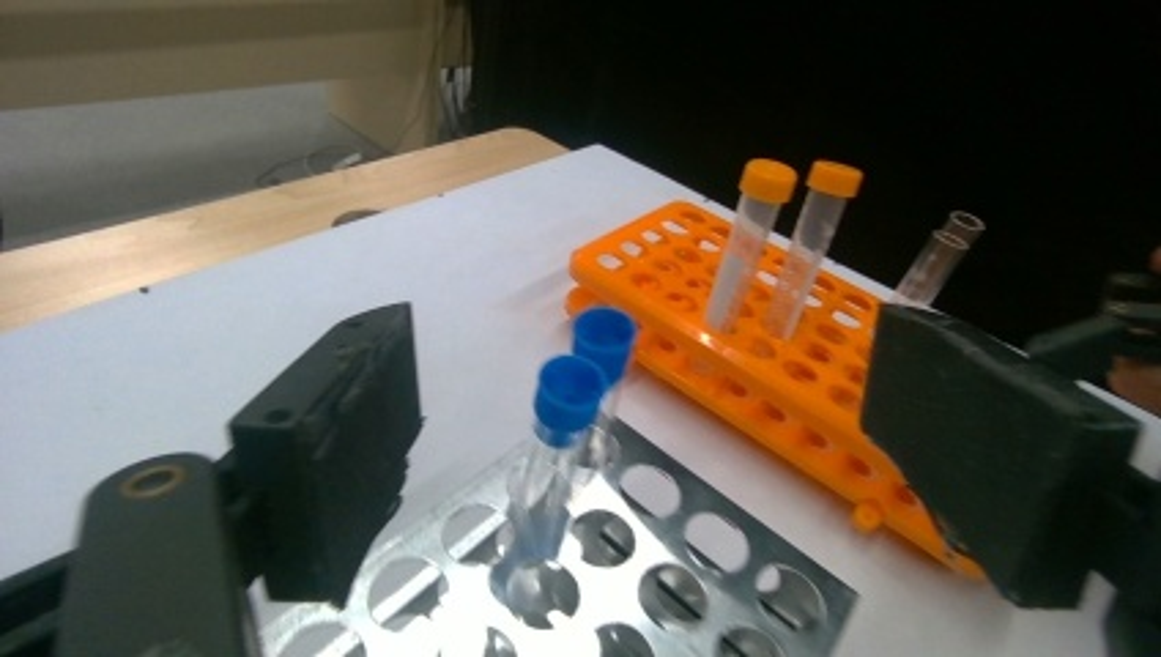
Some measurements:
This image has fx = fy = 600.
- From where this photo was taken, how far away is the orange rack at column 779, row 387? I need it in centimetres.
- 26.9cm from the camera.
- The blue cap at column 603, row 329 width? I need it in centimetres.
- roughly 1.4cm
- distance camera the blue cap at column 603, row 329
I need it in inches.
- 6.0in or so.
